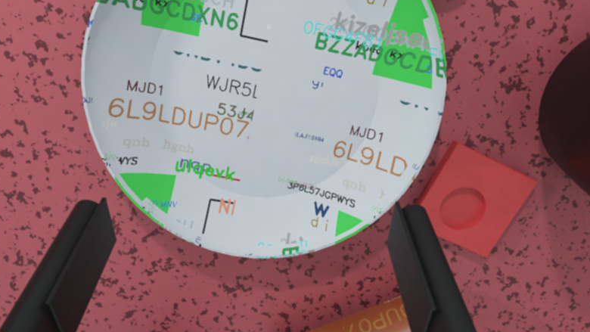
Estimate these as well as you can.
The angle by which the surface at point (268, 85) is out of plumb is 90 degrees.
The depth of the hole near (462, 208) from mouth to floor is 0.5 centimetres.
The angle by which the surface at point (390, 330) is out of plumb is 31 degrees.
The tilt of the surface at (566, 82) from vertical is 11 degrees.
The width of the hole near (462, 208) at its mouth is 3.1 centimetres.
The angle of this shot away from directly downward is 18 degrees.
